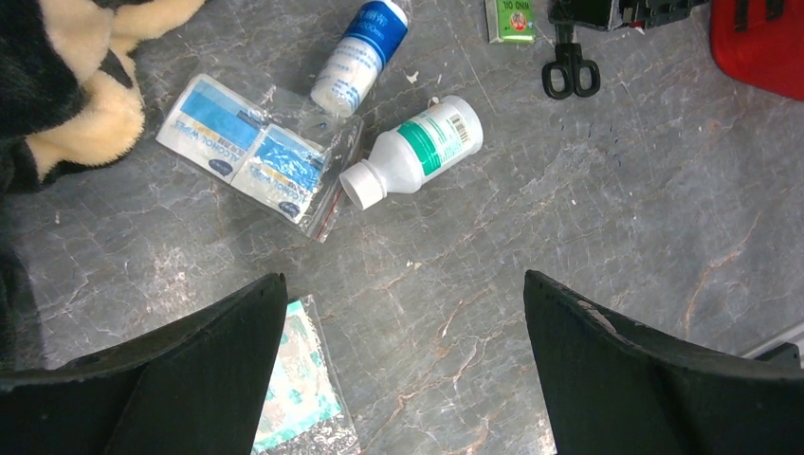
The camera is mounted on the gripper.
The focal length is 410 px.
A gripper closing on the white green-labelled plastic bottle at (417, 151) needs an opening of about 4.1 centimetres.
